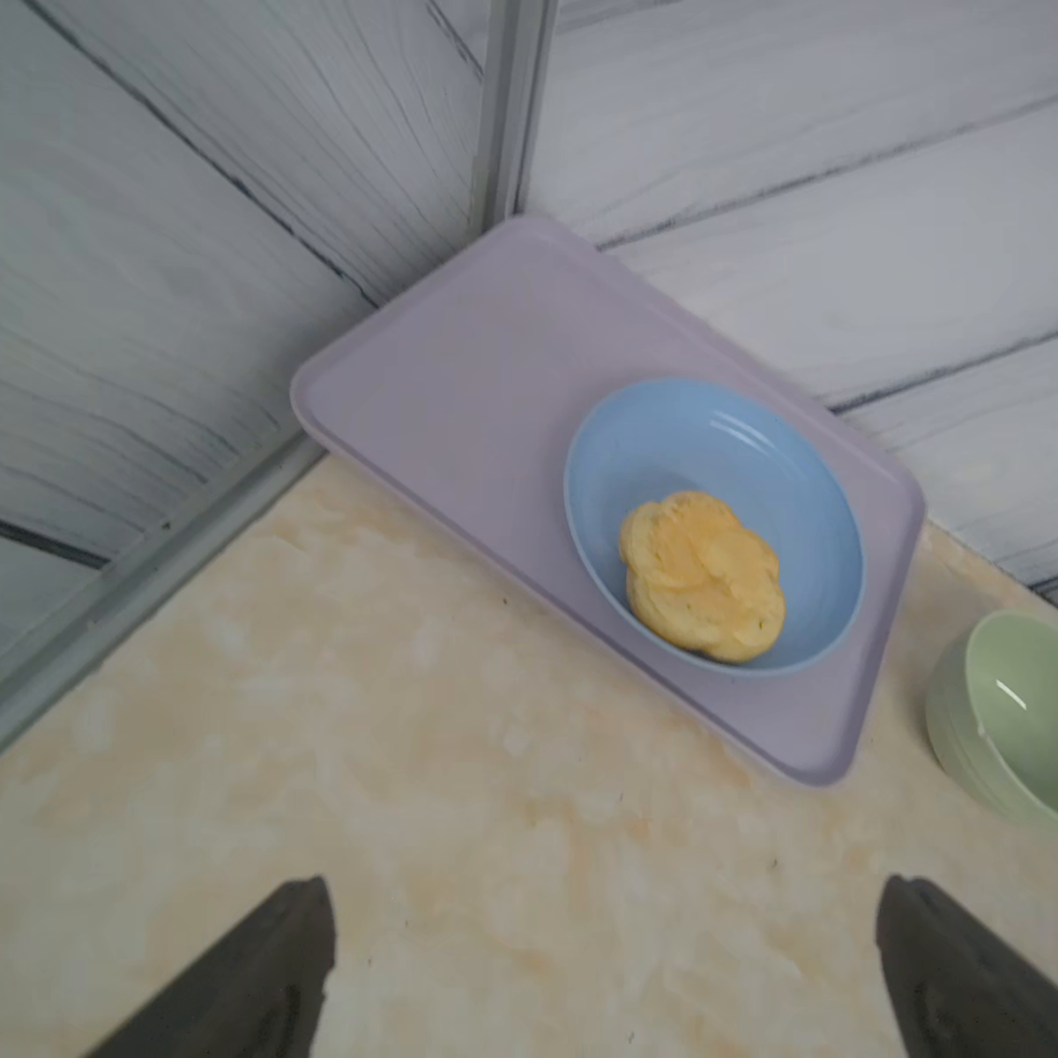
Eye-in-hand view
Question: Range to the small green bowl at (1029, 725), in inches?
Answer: Approximately 14.0 in.

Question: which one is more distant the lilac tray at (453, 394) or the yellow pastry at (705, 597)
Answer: I'd go with the lilac tray.

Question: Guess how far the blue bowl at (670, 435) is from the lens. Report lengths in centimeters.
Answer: Close to 39.8 cm.

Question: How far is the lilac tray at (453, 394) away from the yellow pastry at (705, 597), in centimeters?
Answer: The distance is about 19.2 cm.

